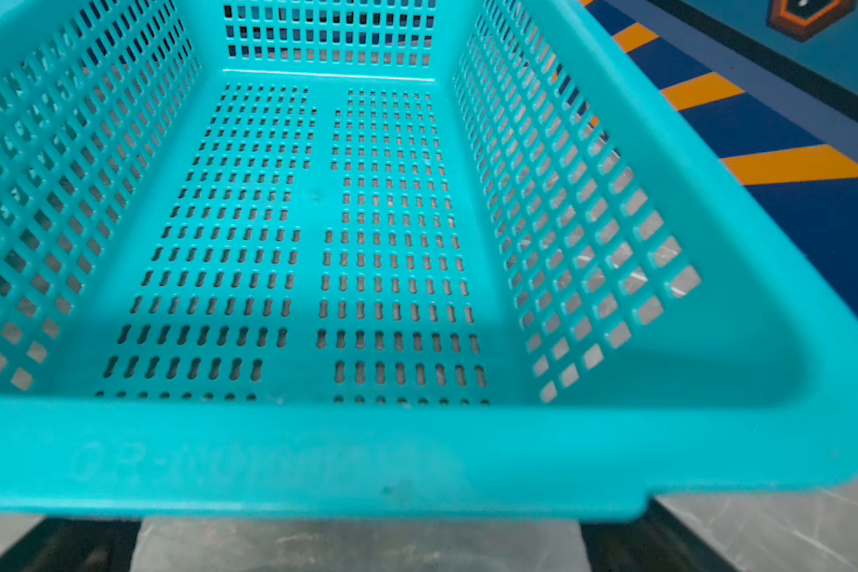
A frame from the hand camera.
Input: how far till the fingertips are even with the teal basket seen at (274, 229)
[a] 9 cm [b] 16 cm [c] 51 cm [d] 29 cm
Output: [b]
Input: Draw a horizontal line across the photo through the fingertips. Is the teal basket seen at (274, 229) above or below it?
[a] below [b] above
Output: [b]
